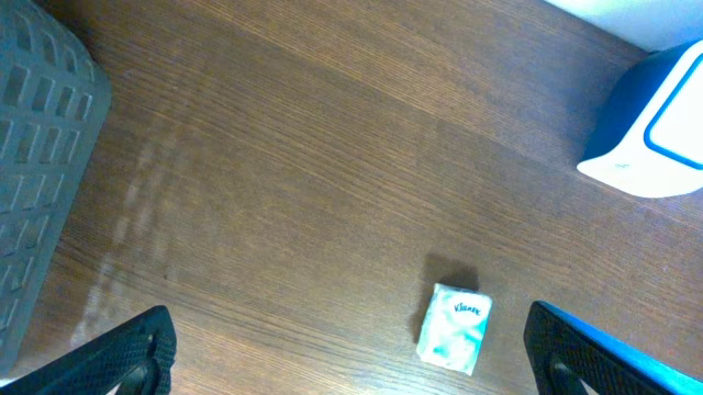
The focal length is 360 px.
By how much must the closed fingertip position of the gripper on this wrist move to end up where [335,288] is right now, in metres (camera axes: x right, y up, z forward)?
(-0.017, -0.055, 0.258)

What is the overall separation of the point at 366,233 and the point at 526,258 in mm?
169

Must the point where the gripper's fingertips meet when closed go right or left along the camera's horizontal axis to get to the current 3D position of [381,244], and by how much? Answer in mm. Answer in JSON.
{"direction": "right", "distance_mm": 29}

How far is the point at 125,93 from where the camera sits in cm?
33.2

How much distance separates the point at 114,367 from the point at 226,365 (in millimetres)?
313

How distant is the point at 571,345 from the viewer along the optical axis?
75mm

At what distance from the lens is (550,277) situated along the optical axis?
1.212 feet

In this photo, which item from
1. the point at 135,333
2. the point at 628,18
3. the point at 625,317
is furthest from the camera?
the point at 625,317

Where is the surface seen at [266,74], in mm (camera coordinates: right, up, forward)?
(-83, 119, 340)

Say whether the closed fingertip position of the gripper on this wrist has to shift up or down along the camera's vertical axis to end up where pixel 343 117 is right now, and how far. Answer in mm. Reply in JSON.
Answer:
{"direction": "up", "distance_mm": 112}

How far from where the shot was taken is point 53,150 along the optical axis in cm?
26.4

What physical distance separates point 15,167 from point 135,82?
134mm

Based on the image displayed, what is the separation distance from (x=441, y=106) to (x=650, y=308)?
0.31 metres

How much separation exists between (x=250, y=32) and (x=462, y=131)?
22.7 cm

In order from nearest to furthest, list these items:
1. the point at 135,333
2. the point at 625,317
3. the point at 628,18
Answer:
the point at 135,333
the point at 628,18
the point at 625,317

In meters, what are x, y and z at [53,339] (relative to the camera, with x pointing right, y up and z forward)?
(-0.285, -0.134, 0.335)

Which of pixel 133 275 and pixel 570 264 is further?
pixel 570 264

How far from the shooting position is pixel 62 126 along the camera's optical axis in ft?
0.87

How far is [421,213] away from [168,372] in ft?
0.94

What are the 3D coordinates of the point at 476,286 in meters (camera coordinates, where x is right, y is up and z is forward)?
(0.126, -0.090, 0.364)

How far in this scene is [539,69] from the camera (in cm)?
35.9

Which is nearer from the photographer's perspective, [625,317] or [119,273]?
[119,273]

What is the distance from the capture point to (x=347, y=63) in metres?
0.34

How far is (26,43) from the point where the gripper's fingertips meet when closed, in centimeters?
26.1

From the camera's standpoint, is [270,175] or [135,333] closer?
[135,333]

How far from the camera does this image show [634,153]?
0.30 m

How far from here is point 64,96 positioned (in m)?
0.26
